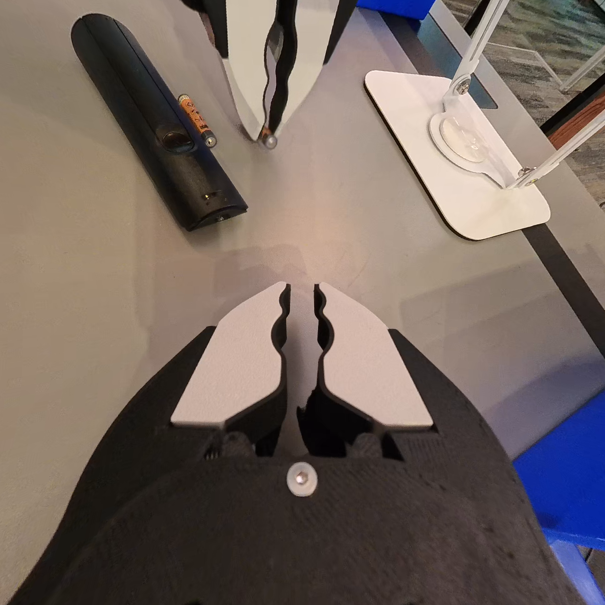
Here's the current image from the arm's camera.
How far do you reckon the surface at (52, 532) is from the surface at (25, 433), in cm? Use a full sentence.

The vector from the surface at (52, 532) to the surface at (25, 433) has a length of 4.1 cm.

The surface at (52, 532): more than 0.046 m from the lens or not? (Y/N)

Y

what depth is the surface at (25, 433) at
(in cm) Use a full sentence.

Along the camera's viewing axis, the surface at (25, 433) is 11.0 cm out.

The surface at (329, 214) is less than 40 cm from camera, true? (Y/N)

Y

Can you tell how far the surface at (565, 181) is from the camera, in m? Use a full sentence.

The z-distance from the camera to the surface at (565, 181) is 0.333 m.

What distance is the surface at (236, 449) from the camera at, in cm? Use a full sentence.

The surface at (236, 449) appears at a camera distance of 5.7 cm.

